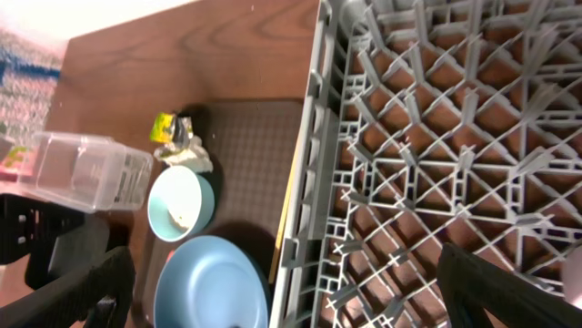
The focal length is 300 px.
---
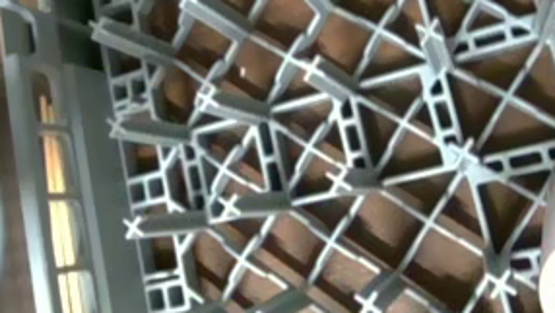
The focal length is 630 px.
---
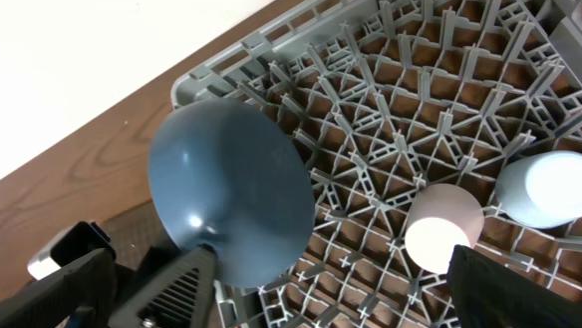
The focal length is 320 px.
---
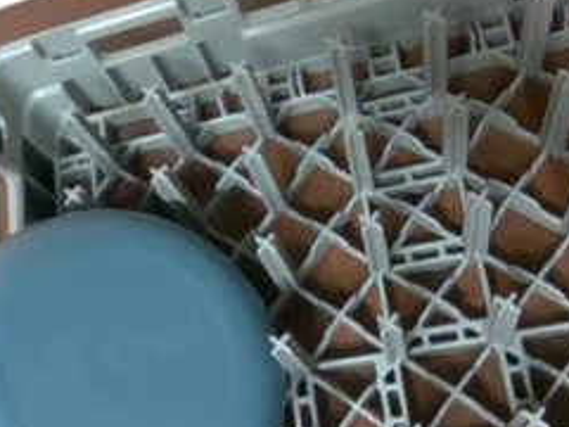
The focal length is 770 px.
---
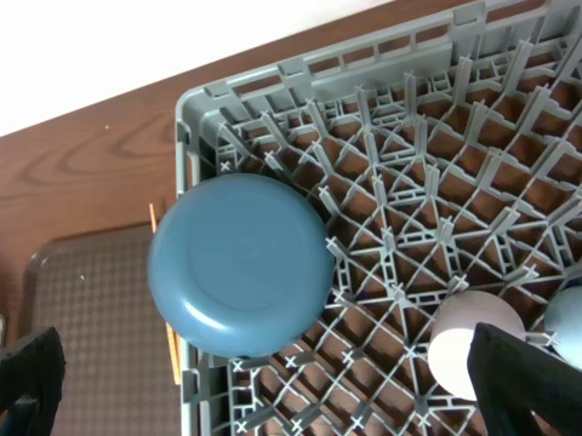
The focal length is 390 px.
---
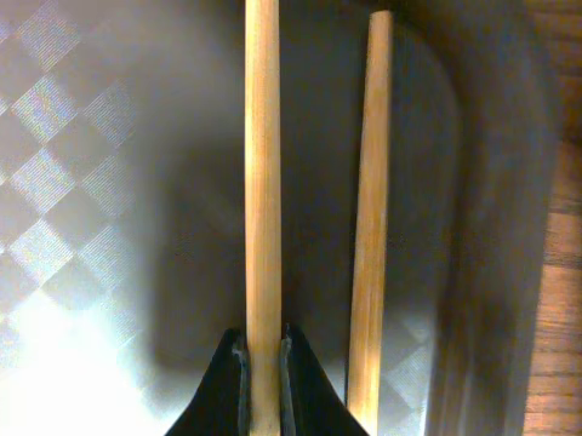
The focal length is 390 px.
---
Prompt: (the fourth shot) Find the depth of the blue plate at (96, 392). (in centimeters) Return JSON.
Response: {"answer_cm": 36.2}

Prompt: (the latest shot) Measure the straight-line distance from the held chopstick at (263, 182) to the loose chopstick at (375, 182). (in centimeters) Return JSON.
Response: {"answer_cm": 2.7}

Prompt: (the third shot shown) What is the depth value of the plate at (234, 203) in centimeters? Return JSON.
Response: {"answer_cm": 23.3}

